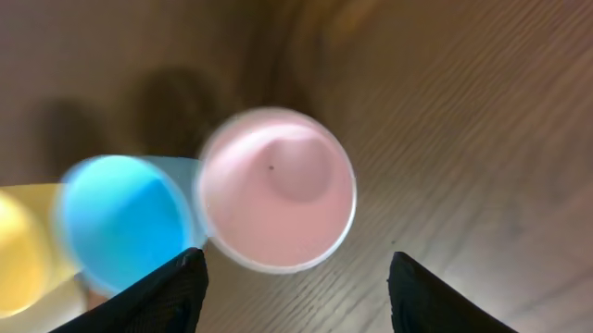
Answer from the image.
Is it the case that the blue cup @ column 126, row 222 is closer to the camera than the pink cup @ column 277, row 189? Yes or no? yes
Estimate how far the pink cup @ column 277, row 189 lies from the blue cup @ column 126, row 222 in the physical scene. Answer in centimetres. 9.4 cm
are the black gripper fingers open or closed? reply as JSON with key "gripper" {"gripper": "open"}
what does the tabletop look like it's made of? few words Brown wood or wood-look
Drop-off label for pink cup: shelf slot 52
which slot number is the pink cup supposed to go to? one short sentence The pink cup goes to shelf slot 52.
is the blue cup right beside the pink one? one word Yes
